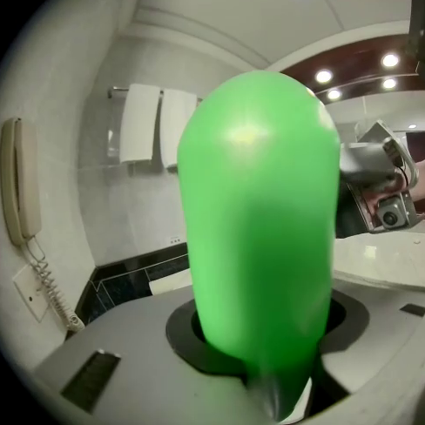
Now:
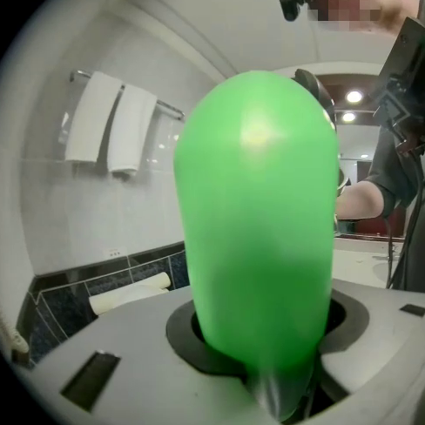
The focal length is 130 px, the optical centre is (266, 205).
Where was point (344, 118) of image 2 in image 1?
[385, 85]
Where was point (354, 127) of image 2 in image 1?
[397, 94]
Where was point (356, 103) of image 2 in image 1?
[394, 67]
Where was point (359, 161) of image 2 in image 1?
[408, 132]
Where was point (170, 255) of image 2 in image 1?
hidden
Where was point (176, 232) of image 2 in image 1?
hidden
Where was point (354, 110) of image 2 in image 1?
[393, 75]
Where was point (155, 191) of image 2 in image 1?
hidden
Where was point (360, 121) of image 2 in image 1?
[402, 86]
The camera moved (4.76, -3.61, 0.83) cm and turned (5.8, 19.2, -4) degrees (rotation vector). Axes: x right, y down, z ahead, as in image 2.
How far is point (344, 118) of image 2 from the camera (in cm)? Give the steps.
Match in image 1: (385, 85)
Lens distortion: too large to triangulate
Estimated depth ≈ 101.4 cm
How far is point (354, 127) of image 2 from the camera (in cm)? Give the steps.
Match in image 1: (397, 94)
Lens distortion: too large to triangulate
Estimated depth ≈ 190.3 cm
